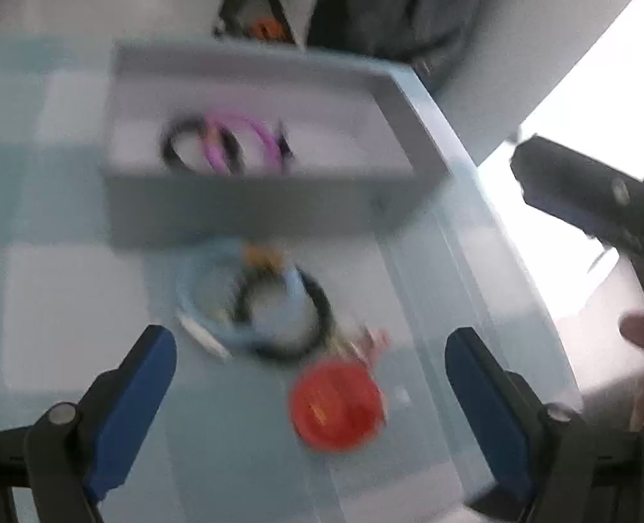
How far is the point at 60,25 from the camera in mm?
764

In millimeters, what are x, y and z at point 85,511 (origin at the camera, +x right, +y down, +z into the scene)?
(-37, 42, 45)

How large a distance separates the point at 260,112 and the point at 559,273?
63.0 centimetres

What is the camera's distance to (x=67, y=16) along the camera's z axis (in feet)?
2.584

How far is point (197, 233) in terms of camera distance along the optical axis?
0.183 m

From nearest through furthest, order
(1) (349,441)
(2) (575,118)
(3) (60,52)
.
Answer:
1. (1) (349,441)
2. (3) (60,52)
3. (2) (575,118)

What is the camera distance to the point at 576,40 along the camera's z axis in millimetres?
310

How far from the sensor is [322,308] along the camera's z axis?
0.646ft

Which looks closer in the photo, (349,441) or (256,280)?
(349,441)

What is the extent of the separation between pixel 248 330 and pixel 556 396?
0.761 feet

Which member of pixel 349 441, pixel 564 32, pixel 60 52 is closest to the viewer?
pixel 349 441

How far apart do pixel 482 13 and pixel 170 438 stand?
56.6cm

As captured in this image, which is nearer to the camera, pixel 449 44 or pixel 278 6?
pixel 449 44

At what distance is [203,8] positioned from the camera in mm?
1024

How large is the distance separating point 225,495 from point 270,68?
0.754 feet

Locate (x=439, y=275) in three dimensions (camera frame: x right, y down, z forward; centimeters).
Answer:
(7.9, 1.0, 25.4)

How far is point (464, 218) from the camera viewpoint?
0.294 metres

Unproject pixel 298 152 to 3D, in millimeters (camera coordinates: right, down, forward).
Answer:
(-16, -73, 256)

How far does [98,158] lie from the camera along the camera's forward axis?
0.642 ft

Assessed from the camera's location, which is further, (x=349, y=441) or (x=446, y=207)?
(x=446, y=207)

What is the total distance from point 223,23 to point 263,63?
882mm

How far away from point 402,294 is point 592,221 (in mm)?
144

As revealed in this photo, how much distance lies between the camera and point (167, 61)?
0.608 ft
